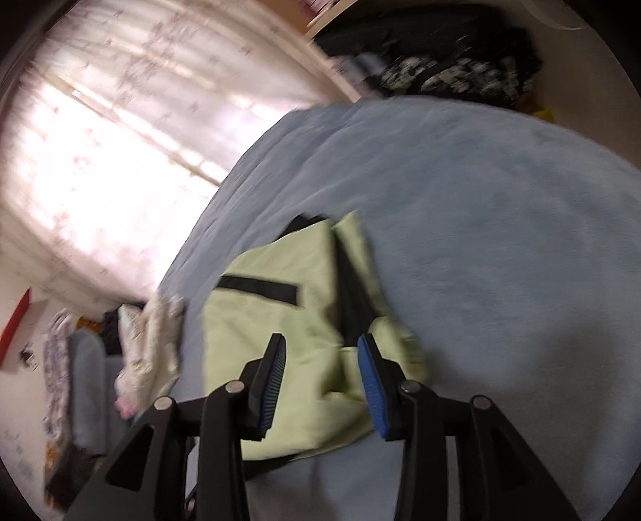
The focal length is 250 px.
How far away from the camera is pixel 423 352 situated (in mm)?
159

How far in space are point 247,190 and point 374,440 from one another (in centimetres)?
73.0

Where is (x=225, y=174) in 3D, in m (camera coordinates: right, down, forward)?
(-0.517, -0.546, 1.160)

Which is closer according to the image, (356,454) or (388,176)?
(356,454)

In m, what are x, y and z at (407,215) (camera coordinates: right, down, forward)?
(0.086, -0.061, 0.230)

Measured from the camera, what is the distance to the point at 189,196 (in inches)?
45.42

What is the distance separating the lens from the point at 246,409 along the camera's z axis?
6.9 cm

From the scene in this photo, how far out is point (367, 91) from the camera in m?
0.87

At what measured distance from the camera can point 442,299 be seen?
0.549 feet

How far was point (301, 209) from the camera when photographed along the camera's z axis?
39.7 centimetres

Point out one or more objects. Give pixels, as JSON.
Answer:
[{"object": "window curtain", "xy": [120, 120]}]

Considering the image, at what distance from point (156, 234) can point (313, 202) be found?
4.137ft

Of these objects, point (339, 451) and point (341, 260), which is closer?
point (339, 451)

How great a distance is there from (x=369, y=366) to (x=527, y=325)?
0.11m

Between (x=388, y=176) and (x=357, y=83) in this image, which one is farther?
(x=357, y=83)

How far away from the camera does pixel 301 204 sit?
1.345 ft

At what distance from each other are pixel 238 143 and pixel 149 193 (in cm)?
56.7

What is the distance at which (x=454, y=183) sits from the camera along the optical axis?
202mm
